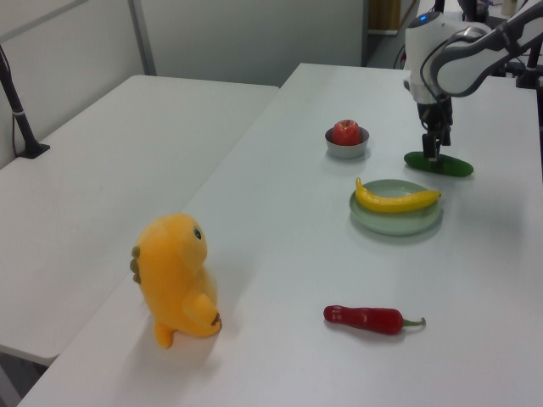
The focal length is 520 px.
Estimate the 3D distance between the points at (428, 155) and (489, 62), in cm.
29.1
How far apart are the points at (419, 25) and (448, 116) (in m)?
0.23
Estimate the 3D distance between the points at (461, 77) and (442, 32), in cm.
13.3
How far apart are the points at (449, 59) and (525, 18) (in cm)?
14.3
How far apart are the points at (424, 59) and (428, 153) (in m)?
0.22
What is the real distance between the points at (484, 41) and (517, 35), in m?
0.06
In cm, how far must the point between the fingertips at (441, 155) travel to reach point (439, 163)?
5.2
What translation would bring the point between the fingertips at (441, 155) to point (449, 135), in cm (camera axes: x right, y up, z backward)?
2.0, 5.0, -0.3
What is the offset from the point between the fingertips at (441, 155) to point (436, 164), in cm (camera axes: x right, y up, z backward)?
-2.7, -2.6, 4.5
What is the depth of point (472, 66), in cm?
96.4
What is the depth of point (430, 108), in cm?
117.2
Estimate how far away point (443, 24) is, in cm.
104.7
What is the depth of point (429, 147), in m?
1.19
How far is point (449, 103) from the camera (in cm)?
116.0
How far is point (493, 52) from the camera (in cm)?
93.9
